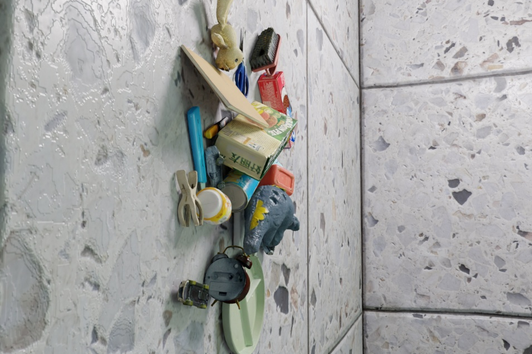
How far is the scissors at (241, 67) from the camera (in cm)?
117.2
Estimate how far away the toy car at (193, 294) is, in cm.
88.2
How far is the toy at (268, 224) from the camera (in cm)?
112.3
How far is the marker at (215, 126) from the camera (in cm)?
103.0
